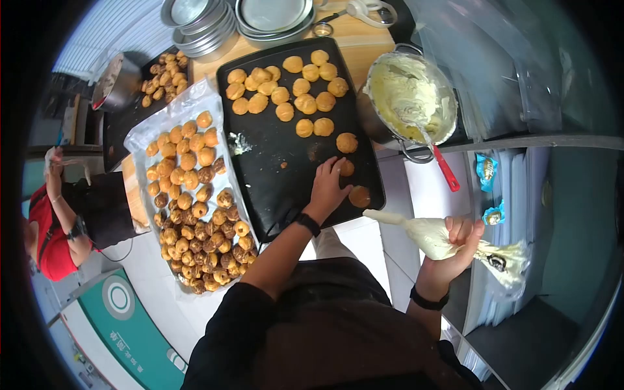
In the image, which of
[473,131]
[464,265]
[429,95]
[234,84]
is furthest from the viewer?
[234,84]

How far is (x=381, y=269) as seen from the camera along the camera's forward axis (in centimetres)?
270.4

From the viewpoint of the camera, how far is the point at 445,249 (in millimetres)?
261

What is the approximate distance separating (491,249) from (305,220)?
0.380 meters

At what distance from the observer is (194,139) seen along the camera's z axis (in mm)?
495

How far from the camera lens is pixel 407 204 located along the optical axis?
0.805 m

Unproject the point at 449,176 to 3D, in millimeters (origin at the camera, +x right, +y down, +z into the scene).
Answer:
(227, -51, 320)

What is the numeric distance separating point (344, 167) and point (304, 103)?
0.216m

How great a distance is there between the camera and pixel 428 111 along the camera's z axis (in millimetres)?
461

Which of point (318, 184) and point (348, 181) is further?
point (348, 181)

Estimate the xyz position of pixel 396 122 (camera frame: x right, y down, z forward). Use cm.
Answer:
(18.8, -22.6, 49.4)

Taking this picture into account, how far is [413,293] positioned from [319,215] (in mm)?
269

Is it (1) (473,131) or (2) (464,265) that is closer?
(2) (464,265)

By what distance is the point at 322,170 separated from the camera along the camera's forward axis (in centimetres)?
50.7

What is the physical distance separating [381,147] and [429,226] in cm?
38.0

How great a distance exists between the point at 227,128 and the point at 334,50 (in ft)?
1.423

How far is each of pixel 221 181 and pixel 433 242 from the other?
0.581m

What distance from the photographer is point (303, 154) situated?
57.5 centimetres

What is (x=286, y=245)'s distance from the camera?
14.72 inches

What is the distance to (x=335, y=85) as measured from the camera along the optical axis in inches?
20.20

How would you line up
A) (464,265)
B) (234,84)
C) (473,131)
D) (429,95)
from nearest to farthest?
1. (464,265)
2. (473,131)
3. (429,95)
4. (234,84)

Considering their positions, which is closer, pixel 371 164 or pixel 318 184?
pixel 318 184

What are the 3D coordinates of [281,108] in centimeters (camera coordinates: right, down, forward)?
(-13.3, -27.3, 51.4)
